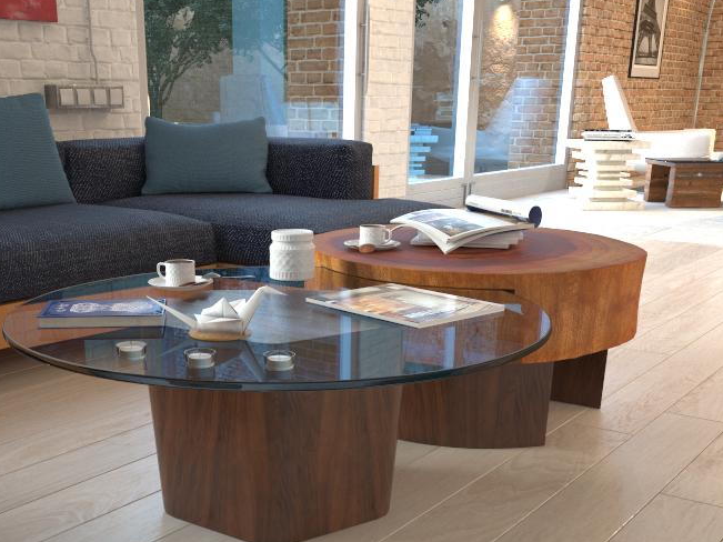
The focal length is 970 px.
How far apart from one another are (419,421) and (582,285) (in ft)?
1.64

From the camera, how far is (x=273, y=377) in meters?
1.48

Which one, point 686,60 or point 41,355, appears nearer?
point 41,355

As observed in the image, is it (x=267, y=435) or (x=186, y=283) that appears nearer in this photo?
(x=267, y=435)

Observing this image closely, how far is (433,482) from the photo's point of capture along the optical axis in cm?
215

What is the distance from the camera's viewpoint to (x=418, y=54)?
724 centimetres

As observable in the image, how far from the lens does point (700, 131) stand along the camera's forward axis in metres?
9.58

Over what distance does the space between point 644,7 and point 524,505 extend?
9.36 metres

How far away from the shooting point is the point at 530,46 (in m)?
8.74

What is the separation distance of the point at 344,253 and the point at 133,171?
205cm

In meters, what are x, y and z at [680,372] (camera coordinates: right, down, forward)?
(1.00, 0.33, 3.13)

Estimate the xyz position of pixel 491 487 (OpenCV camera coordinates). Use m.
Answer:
(0.29, 0.48, 2.13)

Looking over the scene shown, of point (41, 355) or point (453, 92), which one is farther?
point (453, 92)

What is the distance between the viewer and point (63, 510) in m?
1.94

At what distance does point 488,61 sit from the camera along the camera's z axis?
320 inches

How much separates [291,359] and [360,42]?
5224 millimetres

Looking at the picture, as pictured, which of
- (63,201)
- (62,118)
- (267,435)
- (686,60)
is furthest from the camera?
(686,60)

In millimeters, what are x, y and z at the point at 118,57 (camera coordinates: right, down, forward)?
(-1148, -986, 4766)

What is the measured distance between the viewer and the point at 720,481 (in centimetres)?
220

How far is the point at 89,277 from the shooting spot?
3076 mm

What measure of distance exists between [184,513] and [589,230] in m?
5.10

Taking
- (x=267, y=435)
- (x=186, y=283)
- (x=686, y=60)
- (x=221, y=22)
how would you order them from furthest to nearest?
(x=686, y=60) > (x=221, y=22) > (x=186, y=283) > (x=267, y=435)

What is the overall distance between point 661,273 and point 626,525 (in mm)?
3203
